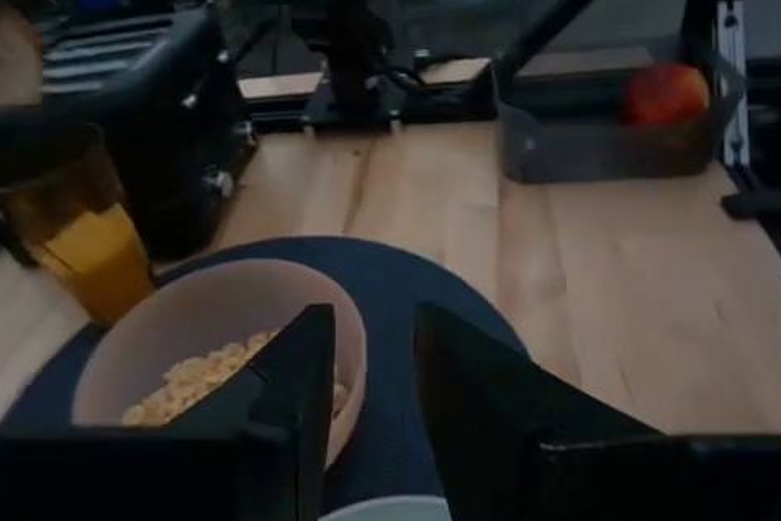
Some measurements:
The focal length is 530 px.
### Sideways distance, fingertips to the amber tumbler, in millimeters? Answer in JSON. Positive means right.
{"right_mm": -203}

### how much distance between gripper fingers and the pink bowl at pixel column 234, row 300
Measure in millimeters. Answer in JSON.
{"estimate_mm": 294}

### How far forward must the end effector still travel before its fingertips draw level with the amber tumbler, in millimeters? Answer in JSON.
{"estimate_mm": 247}

